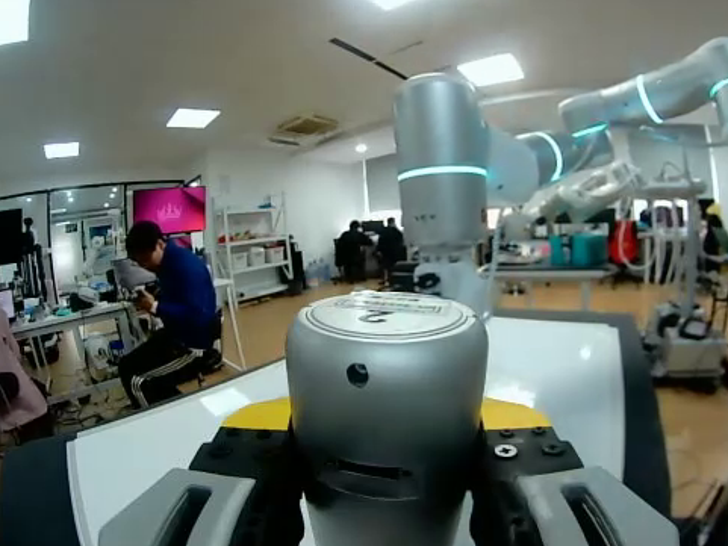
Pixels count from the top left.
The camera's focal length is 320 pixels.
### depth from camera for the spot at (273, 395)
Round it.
0.5 metres.

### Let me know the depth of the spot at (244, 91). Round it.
2.9 metres.

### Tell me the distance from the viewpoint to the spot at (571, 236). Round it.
1.4 metres.

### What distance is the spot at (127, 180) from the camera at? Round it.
4.5 metres.

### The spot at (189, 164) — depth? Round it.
5.0 metres.

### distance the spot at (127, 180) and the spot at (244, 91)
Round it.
3.4 metres.

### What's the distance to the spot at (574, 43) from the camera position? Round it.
1.9 metres.

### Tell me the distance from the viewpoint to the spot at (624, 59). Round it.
1.9 metres.

